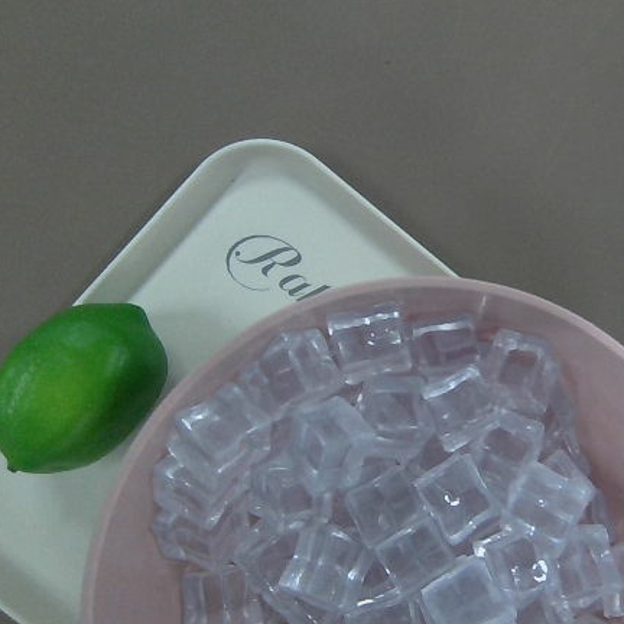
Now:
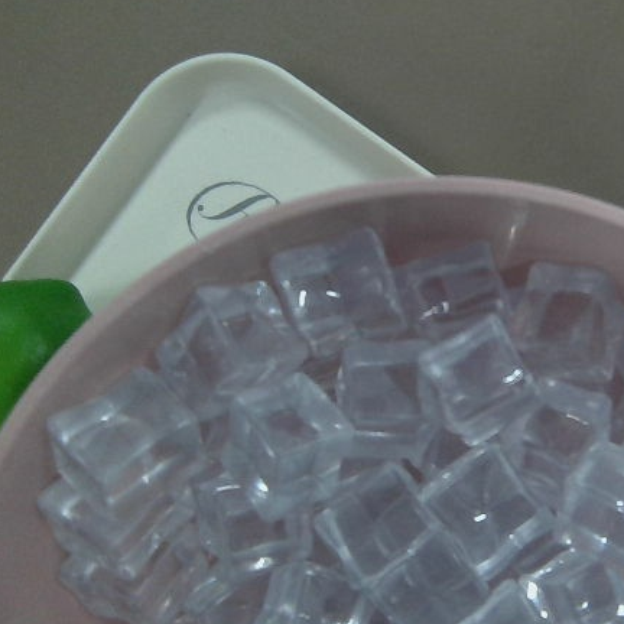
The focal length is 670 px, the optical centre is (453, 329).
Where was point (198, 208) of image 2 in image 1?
[236, 253]
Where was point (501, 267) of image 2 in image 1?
[477, 330]
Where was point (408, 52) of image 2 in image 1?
[408, 149]
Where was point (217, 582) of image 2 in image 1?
[259, 538]
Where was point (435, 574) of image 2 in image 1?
[418, 538]
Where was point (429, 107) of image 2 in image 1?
[422, 192]
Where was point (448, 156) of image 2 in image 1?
[433, 231]
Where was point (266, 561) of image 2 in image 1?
[298, 523]
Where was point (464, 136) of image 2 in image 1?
[446, 217]
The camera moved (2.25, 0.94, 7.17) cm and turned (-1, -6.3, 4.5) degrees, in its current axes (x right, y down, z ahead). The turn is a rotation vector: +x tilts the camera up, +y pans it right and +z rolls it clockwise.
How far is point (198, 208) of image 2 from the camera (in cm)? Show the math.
Same point in image 1: (236, 253)
Lens distortion: small
Corrected for the turn = (236, 253) rotated by (1, 6.3, -4.5) degrees = (309, 257)
Parallax in x = 309 - 198 = 111 px
Pixels from centre = 309 - 453 = -144 px
Depth = (focal length * move right - pixels from centre * move ahead) / parallax = (670 * 2.25 - (-144) * 7.17) / 111 = (1507.5 - (-1032.48)) / 111 = 2539.98 / 111 = 22.9 cm
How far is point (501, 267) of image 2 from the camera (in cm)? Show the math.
Same point in image 1: (477, 330)
Lens distortion: small
Corrected for the turn = (477, 330) rotated by (1, 6.3, -4.5) degrees = (551, 313)
Parallax in x = 551 - 501 = 50 px
Pixels from centre = 551 - 453 = 98 px
Depth = (focal length * move right - pixels from centre * move ahead) / parallax = (670 * 2.25 - 98 * 7.17) / 50 = (1507.5 - 702.66) / 50 = 804.84 / 50 = 16.1 cm
